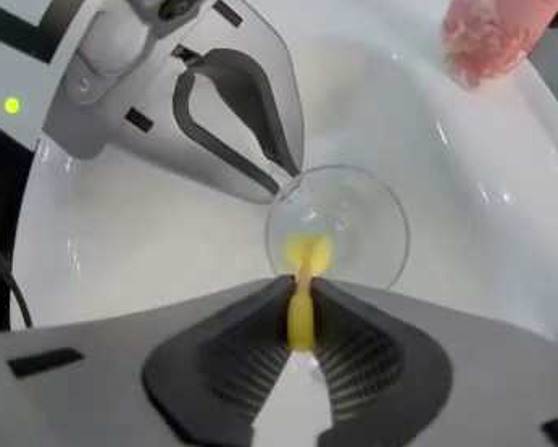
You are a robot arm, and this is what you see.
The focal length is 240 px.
> How far off is the surface at (499, 241) from whoever took this picture?
10.9 cm
> I need to know if the surface at (149, 244) is closer than 6 cm to the camera.
No
> How far does the surface at (262, 129) lie from the point of view of this shot?
13.9 cm
> Looking at this photo, is the surface at (442, 26) farther from the camera than the surface at (292, 21)?
No
> Distance of the surface at (486, 183) from the lens?
11.3 cm
